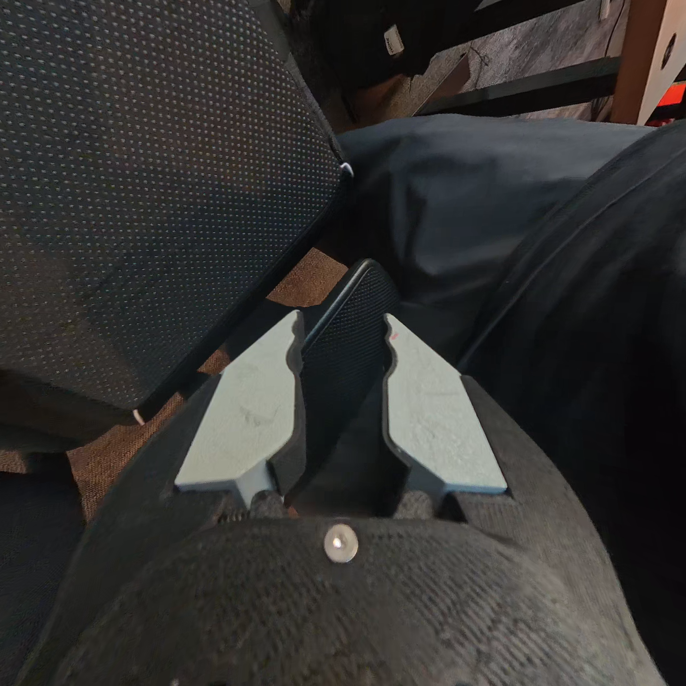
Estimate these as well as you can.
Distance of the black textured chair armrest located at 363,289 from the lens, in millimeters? 220
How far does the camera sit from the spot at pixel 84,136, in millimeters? 165
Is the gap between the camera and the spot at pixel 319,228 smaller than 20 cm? no
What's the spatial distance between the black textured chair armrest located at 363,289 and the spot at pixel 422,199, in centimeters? 11.4
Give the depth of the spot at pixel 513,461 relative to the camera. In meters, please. 0.067
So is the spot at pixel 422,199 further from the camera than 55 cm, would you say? no
